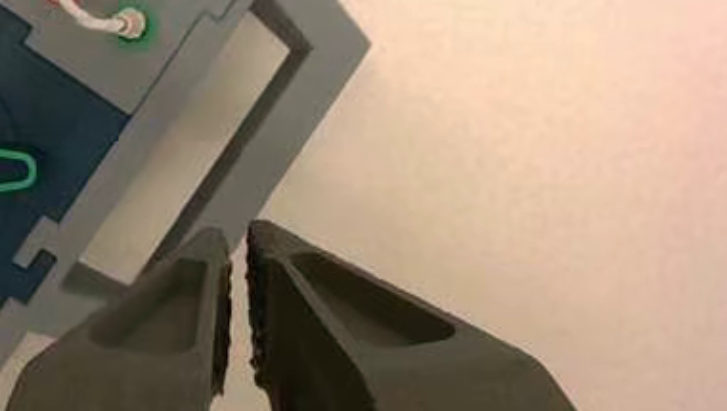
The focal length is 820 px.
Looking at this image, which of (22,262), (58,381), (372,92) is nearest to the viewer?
(58,381)

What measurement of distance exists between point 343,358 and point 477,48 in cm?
26.7

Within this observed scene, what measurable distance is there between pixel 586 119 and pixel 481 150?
0.047 meters

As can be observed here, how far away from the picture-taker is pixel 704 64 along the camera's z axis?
1.213 ft

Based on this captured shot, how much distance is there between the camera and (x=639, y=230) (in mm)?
374

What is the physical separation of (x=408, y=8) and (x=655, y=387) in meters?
0.193

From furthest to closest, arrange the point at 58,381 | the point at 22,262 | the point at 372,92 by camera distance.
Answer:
the point at 372,92
the point at 22,262
the point at 58,381

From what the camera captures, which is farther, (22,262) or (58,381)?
(22,262)

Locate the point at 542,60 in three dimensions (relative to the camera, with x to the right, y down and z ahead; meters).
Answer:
(0.071, -0.060, 0.349)

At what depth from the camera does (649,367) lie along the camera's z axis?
38.5 cm

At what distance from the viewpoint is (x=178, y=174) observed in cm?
31.2

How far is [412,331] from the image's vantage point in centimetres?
9.8

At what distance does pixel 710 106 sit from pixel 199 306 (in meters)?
0.322

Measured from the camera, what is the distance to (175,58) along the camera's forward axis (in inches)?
8.36

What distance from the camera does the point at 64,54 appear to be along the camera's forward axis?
20.4 cm

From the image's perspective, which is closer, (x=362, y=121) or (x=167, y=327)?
(x=167, y=327)

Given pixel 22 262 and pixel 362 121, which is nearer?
pixel 22 262

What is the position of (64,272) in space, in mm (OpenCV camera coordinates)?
(-82, 19, 216)

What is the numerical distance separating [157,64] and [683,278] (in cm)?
26.2

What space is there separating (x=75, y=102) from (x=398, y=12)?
15.9 centimetres

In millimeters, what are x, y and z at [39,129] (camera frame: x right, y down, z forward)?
(-86, -20, 205)

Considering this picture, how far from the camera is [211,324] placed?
0.097 m

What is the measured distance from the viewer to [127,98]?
0.692 ft
